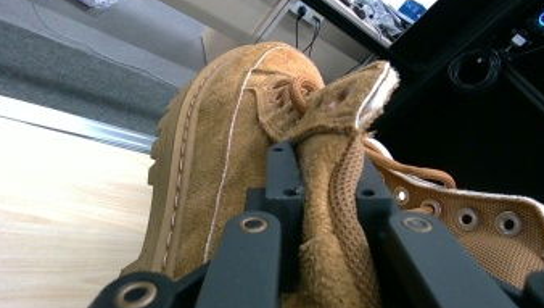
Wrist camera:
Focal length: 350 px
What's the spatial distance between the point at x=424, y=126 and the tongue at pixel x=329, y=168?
~135.7cm
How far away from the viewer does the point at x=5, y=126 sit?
~36.7cm
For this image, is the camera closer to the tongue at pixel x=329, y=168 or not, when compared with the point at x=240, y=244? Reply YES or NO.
NO
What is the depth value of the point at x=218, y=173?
~14.9cm
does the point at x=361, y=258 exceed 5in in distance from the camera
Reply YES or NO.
NO
